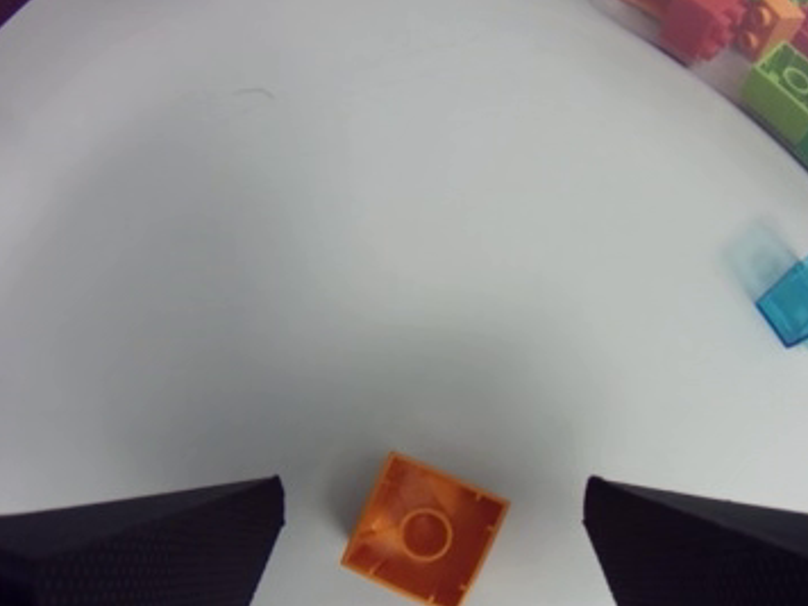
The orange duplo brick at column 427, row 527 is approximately 3.1 cm in width.
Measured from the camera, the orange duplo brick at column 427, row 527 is 12.2 cm away.
